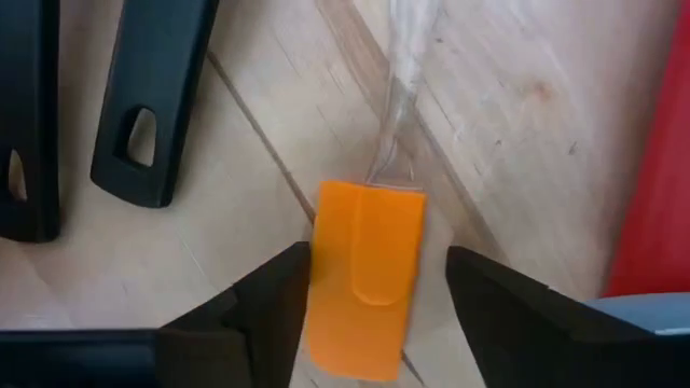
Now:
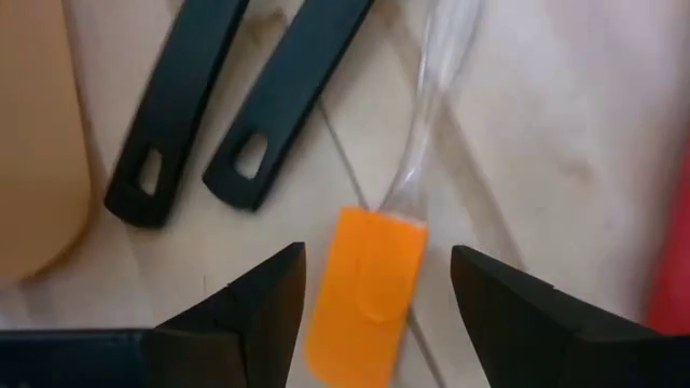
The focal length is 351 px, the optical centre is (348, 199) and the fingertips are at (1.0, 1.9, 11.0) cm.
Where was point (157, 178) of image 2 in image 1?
[24, 180]
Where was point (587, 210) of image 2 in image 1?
[551, 135]
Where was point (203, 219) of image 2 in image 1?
[107, 221]
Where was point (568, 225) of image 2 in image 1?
[530, 159]
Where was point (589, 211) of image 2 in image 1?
[553, 136]
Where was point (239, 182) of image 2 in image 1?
[137, 174]
